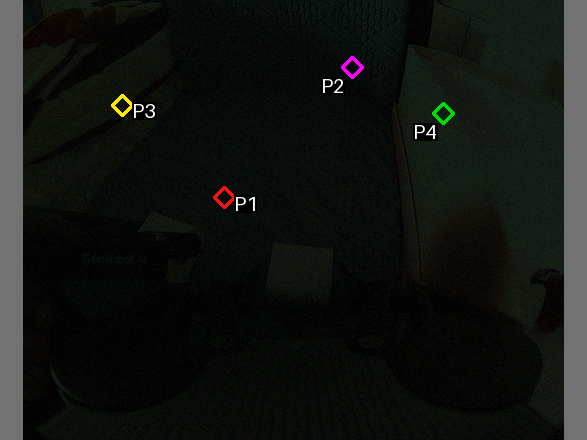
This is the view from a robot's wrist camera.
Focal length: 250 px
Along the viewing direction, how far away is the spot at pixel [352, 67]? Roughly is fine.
300 mm
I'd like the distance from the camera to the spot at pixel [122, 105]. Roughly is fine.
267 mm
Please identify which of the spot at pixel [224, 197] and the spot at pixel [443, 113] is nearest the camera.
the spot at pixel [443, 113]
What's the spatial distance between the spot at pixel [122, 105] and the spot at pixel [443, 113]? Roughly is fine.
377 mm
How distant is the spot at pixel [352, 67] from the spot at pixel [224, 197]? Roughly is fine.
242 mm
